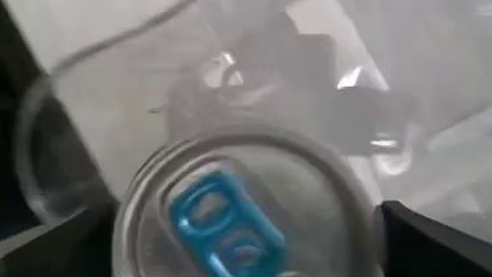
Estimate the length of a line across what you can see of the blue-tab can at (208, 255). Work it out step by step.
Physical size: about 5.9 cm
Endpoints: (113, 255), (376, 255)
Size in pixels = 376 - 113 = 263 px
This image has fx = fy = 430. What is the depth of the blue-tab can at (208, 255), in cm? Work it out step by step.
Distance from the camera = focal length * physical size / size in pixels = 430 * 5.9 / 263 = 9.6 cm
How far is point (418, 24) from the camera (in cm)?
20.0
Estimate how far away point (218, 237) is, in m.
0.097
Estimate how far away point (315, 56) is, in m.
0.211
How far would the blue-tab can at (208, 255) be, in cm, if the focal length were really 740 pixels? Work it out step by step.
Distance from the camera = focal length * physical size / size in pixels = 740 * 5.9 / 263 = 16.6 cm
